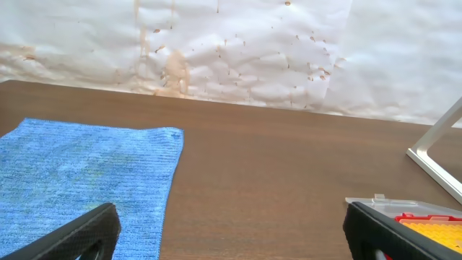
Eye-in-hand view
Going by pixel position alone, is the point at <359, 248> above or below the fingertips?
The point at <359, 248> appears below the fingertips in the 2D image.
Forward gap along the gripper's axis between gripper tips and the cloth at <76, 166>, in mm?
Looks like 204 millimeters.
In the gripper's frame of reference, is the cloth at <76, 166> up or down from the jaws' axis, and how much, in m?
You'd move 0.13 meters down.
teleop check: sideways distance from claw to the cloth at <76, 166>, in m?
Should be 0.24 meters to the left.
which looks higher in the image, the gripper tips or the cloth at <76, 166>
In the image, the cloth at <76, 166> appears higher than the gripper tips.
